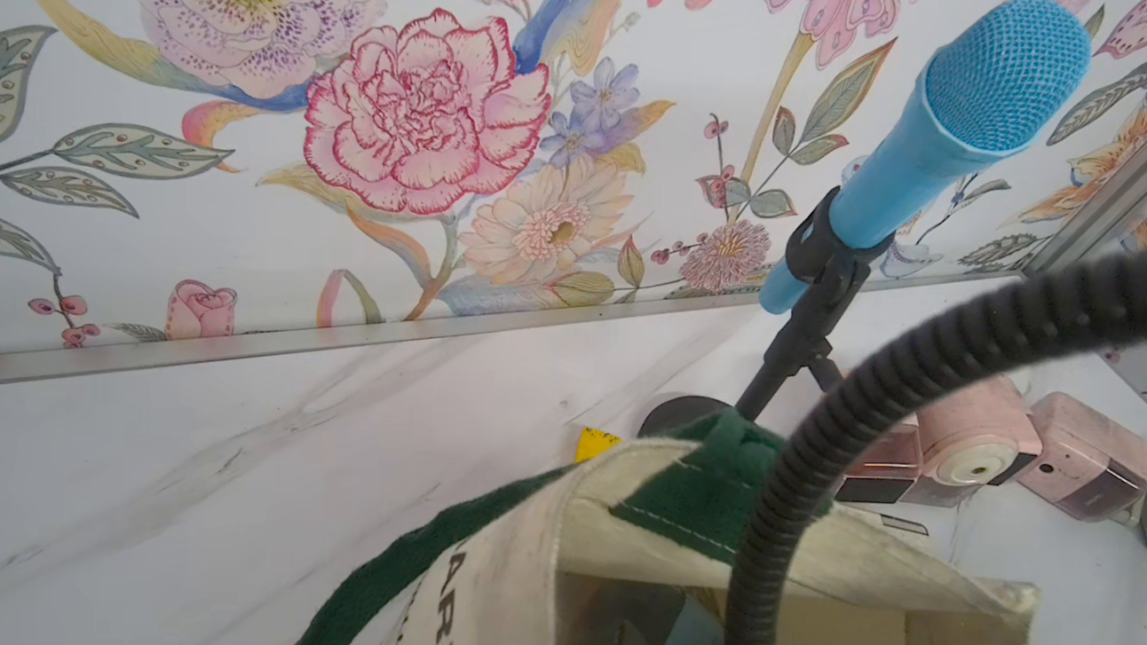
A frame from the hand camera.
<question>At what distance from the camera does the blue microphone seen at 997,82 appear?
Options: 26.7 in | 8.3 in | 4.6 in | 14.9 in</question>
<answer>8.3 in</answer>
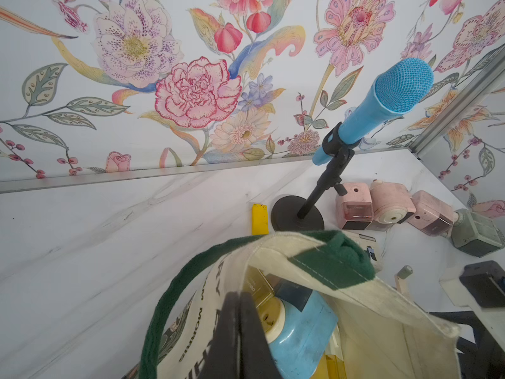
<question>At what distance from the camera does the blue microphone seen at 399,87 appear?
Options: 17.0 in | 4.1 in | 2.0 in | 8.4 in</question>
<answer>8.4 in</answer>
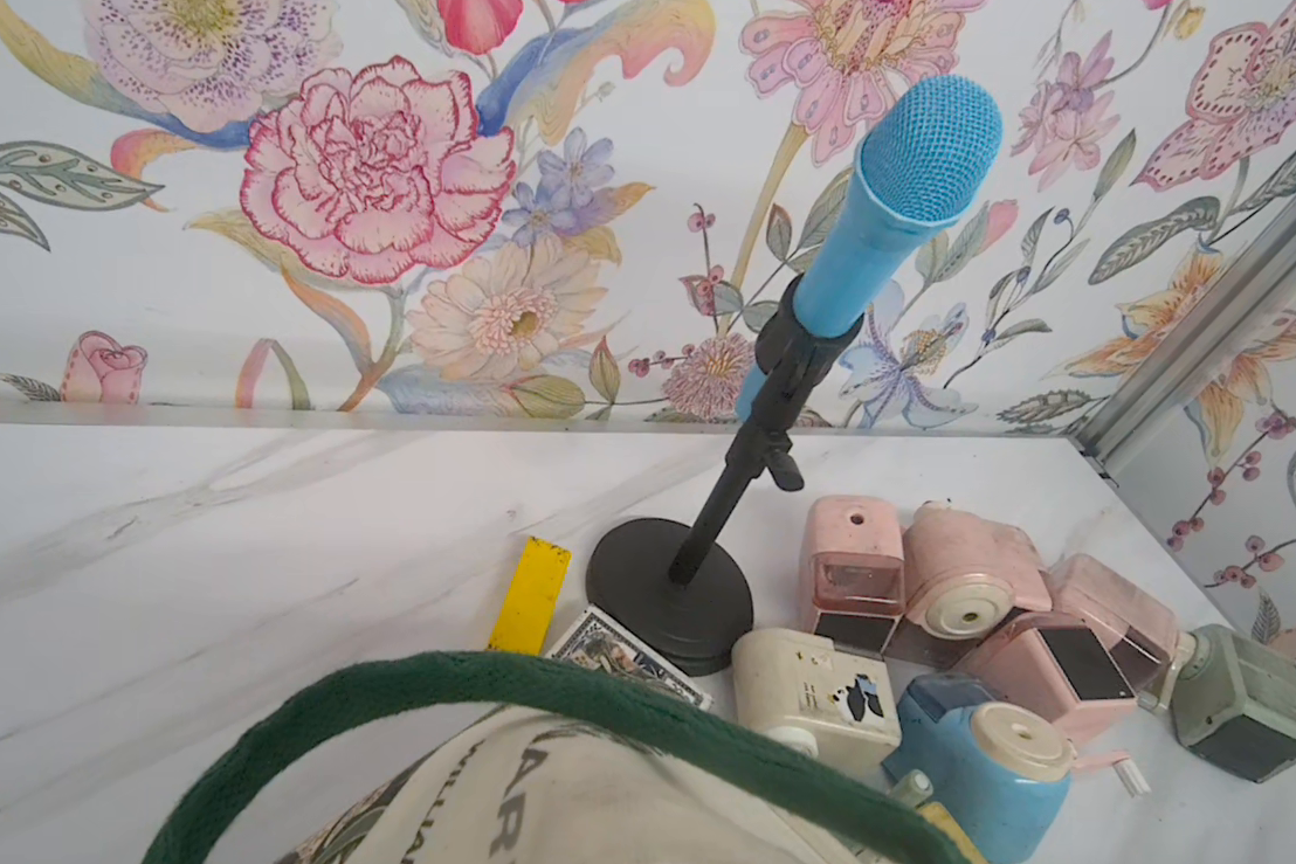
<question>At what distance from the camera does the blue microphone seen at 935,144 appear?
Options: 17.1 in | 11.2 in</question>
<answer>11.2 in</answer>
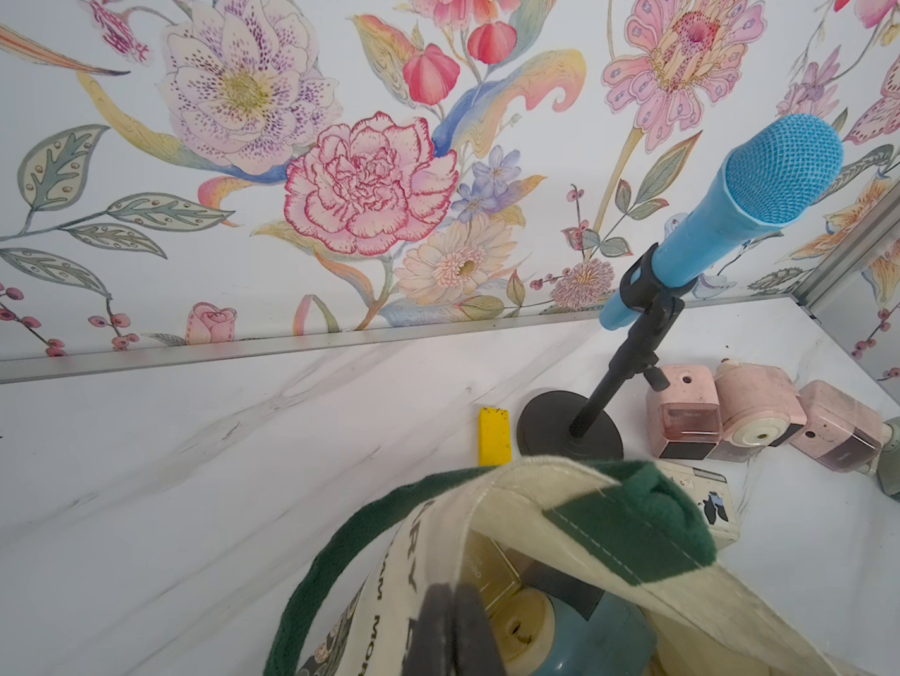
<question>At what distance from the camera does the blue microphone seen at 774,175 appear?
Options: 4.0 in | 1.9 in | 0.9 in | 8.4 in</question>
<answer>8.4 in</answer>
